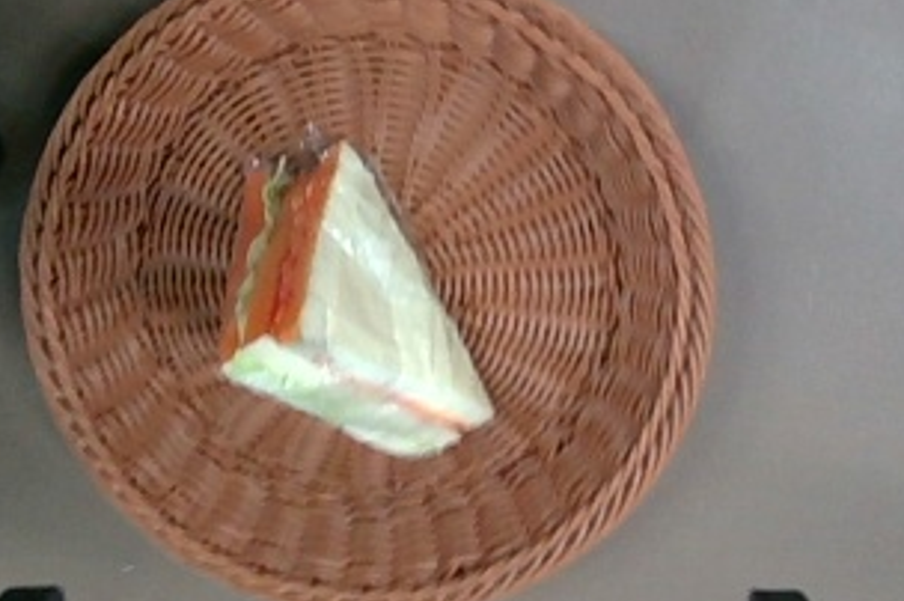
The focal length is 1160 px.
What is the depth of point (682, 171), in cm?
46.7
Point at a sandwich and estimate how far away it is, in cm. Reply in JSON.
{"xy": [337, 331], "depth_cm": 42.3}
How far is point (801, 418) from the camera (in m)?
0.553
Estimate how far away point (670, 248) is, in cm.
48.0
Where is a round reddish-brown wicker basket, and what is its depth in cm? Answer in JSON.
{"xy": [530, 153], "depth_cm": 50.9}
